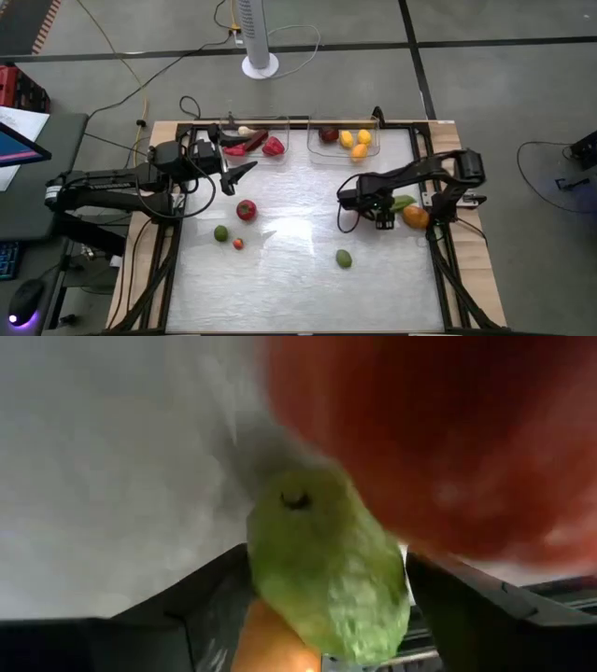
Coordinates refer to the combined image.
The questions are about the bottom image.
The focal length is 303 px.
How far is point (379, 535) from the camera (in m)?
0.09
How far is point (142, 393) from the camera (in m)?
0.08
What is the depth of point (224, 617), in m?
0.08
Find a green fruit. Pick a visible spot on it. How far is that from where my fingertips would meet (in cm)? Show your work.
Where the fingertips would meet: pixel (331, 558), depth ≈ 10.9 cm
Green fruit: pixel (327, 573), depth ≈ 8.7 cm
Forward = object depth − fingertip depth = 8.7 − 10.9 = -2.2 cm
Right of the fingertips ≈ -0.3 cm
Down from the fingertips ≈ 0.1 cm
Distance = √(forward² + right² + down²) = √((-2.2)² + (-0.3)² + 0.1²) = 2.2 cm
